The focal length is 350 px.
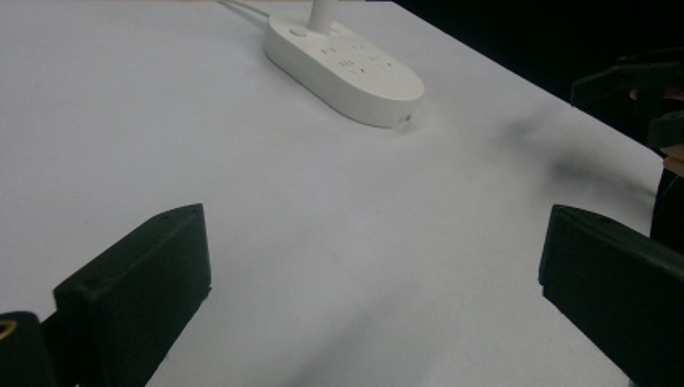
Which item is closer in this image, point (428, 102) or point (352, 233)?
point (352, 233)

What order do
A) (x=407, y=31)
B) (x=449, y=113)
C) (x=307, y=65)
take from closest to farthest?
(x=307, y=65), (x=449, y=113), (x=407, y=31)

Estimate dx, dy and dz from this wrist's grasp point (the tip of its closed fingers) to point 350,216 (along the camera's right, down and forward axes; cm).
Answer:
(-0.4, 0.8, 11.7)

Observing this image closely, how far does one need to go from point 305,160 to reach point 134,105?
125 mm

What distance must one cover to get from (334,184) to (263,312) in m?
0.106

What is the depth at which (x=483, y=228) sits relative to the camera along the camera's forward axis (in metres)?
0.262

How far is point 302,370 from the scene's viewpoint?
0.155 m

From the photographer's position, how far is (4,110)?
20.7 centimetres

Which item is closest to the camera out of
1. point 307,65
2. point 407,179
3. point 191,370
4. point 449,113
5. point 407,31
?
point 191,370

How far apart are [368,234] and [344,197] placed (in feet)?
0.108

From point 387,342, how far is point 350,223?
0.077 meters

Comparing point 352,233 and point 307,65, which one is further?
point 307,65

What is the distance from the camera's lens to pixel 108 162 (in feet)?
0.667

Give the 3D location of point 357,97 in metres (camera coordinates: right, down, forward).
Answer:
(0.013, -0.081, 0.295)

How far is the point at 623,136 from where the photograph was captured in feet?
1.631

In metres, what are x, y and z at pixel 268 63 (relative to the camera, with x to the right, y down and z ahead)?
(-0.071, -0.126, 0.339)

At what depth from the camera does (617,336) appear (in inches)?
2.79

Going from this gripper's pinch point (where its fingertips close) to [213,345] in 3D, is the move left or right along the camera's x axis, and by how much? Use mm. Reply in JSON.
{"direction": "left", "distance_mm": 65}

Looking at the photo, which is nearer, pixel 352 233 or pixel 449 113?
pixel 352 233

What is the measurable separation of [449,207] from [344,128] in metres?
0.109

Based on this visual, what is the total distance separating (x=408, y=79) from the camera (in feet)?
1.104

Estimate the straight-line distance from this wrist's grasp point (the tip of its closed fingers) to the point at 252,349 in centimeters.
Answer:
8.9

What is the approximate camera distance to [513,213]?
287mm

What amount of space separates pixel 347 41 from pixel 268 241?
0.814ft

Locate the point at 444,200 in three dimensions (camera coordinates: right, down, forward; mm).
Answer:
(79, 5, 272)

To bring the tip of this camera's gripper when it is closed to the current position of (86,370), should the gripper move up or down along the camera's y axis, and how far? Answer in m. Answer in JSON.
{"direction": "down", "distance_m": 0.021}

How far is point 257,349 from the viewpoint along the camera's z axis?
0.511 feet
